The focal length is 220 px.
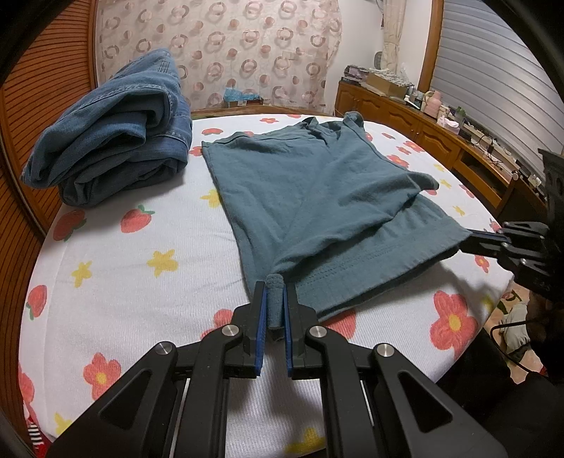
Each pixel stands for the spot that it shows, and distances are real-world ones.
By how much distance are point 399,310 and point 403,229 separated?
7.8 cm

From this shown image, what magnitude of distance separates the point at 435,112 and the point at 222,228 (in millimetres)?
1929

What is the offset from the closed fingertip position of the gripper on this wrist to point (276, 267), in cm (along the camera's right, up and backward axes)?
(0.0, 1.5, -1.0)

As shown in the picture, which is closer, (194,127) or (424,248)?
(424,248)

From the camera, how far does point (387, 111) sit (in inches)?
55.25

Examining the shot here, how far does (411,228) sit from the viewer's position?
178mm

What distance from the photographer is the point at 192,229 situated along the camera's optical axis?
169 mm

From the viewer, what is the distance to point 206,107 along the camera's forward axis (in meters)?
1.724

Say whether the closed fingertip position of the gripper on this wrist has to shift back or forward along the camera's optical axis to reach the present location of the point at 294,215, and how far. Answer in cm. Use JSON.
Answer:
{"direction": "forward", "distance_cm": 5.2}

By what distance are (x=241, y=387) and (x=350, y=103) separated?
2.317 m

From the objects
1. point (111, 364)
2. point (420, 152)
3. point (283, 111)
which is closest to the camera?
point (111, 364)

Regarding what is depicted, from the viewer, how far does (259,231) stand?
16.6 cm

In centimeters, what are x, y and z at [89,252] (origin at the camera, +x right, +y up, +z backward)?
(-16.4, -1.3, -13.8)

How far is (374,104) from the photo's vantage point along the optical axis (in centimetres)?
150.6

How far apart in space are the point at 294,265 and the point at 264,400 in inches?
3.39

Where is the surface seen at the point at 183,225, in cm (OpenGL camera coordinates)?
(-7.8, 1.0, -17.1)

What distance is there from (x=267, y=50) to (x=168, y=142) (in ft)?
6.750

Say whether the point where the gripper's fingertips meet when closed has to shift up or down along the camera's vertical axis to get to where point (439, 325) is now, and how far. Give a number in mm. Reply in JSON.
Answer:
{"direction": "down", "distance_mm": 35}

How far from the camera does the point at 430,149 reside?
1134 mm

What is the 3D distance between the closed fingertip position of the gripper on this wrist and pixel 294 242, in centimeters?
4.3

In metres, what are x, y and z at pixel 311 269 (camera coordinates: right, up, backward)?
(0.023, -0.022, -0.145)

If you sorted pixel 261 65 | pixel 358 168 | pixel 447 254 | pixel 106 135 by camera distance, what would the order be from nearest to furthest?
pixel 106 135 < pixel 447 254 < pixel 358 168 < pixel 261 65

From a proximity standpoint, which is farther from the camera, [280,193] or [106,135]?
[280,193]

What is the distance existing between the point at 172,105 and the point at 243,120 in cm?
21.1

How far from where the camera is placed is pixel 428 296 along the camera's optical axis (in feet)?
0.474

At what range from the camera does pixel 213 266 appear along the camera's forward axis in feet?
0.483
